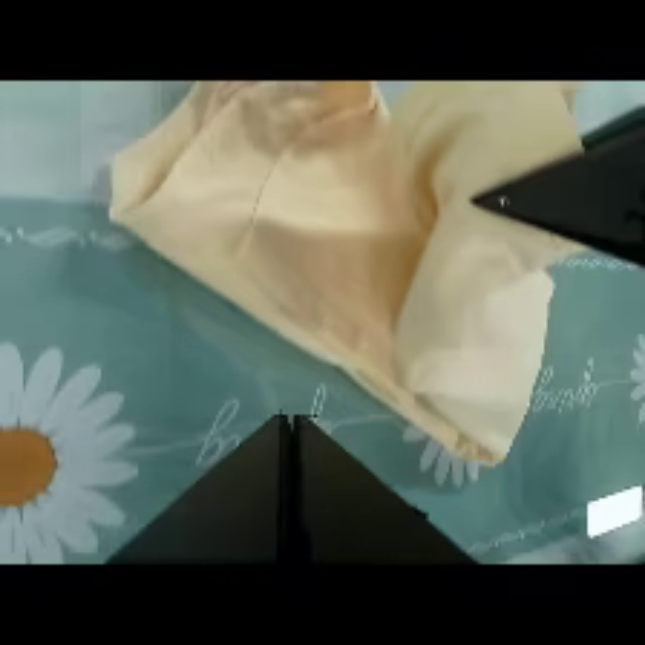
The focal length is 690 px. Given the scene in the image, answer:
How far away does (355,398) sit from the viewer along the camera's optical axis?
1.465 ft

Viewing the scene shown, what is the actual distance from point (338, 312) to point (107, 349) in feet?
0.466

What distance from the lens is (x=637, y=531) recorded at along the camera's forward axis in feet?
2.204

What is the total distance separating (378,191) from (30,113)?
7.88 inches

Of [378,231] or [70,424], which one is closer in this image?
[70,424]

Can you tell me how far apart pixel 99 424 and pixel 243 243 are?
0.413ft

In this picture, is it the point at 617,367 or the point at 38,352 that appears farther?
the point at 617,367

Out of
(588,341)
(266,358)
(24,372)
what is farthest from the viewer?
(588,341)

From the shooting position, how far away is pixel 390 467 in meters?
0.464

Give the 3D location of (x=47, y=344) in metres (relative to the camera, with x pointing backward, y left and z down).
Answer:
(-0.328, 0.120, 0.005)

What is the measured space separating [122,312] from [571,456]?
1.401ft

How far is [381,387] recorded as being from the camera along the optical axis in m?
0.444

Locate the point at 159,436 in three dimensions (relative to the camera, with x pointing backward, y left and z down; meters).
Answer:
(-0.361, 0.073, 0.053)

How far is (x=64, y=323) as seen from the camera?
1.094 feet

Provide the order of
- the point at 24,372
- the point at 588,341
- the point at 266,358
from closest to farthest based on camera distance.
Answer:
the point at 24,372
the point at 266,358
the point at 588,341

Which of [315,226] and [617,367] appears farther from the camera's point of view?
[617,367]

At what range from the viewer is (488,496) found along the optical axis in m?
0.529

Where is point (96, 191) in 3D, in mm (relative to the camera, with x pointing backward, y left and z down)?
(-348, 103, -72)

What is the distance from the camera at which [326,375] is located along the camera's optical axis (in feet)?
1.420

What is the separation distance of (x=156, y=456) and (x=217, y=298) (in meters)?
0.093

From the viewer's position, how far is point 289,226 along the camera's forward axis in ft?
1.312

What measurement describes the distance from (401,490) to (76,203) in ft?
0.919

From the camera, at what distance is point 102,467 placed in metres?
0.341
